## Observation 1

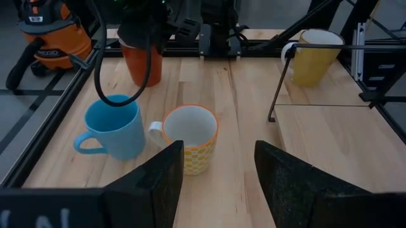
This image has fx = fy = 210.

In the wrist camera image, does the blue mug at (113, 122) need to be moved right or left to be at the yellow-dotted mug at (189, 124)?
Right
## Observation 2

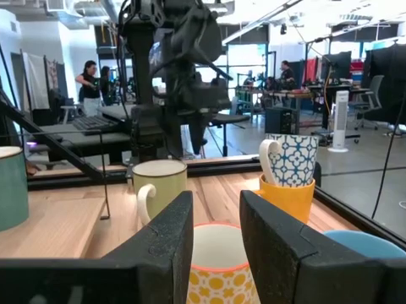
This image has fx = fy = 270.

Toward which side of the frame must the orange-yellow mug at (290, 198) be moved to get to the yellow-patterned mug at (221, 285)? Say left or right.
Left
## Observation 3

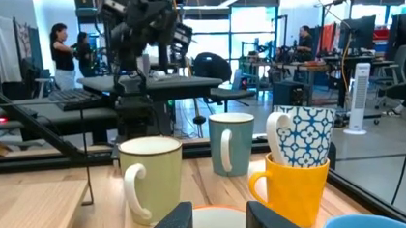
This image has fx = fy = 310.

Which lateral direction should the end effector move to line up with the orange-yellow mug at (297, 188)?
Right
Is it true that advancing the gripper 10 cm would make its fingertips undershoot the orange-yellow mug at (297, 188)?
Yes
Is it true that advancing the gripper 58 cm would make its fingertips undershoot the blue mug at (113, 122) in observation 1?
No
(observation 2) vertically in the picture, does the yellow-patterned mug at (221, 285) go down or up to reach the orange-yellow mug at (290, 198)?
Up
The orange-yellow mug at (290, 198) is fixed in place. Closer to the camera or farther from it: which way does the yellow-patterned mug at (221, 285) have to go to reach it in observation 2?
Farther
